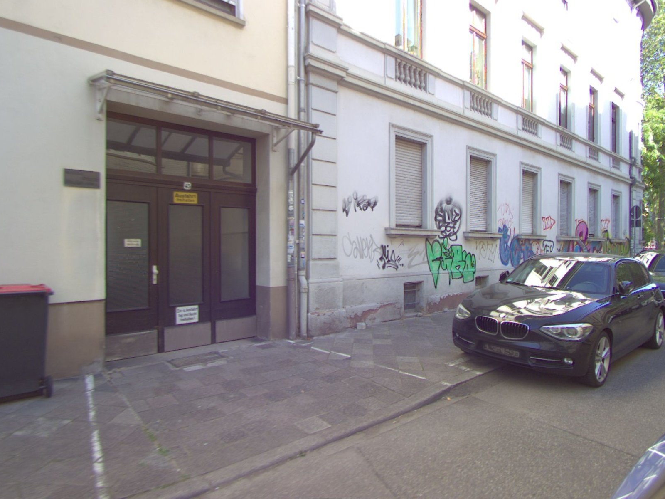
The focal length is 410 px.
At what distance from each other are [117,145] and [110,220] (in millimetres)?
3601

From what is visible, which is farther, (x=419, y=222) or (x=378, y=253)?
(x=419, y=222)

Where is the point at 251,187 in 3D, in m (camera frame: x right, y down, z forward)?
(-1.29, -0.94, 6.53)

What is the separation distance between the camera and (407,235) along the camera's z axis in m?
8.50

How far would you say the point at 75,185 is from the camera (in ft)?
15.2

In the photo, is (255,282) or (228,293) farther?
(228,293)

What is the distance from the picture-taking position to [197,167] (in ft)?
28.4

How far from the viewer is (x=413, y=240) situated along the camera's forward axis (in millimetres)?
8629

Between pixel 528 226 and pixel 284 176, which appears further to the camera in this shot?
pixel 528 226

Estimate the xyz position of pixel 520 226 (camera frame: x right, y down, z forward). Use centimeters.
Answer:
(533, -63, 1170)

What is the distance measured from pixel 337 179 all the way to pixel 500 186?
5.86 m

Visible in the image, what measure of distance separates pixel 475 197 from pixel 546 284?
5.11m

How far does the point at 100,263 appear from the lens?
5201mm

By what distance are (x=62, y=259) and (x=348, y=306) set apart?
437cm

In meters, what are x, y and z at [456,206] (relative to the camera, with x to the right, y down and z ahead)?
(2.90, -0.97, 9.65)

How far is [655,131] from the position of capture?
22034mm

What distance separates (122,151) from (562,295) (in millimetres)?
8190

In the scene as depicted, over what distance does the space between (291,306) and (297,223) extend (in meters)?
1.29

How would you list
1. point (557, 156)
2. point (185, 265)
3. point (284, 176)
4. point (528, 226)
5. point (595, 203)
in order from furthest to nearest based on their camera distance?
point (595, 203) → point (557, 156) → point (528, 226) → point (284, 176) → point (185, 265)

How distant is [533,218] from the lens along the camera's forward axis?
41.3ft

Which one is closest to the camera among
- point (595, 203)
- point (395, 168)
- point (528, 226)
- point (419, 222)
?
point (395, 168)

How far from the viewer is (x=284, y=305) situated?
6.49 meters

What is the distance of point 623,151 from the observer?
17.9m
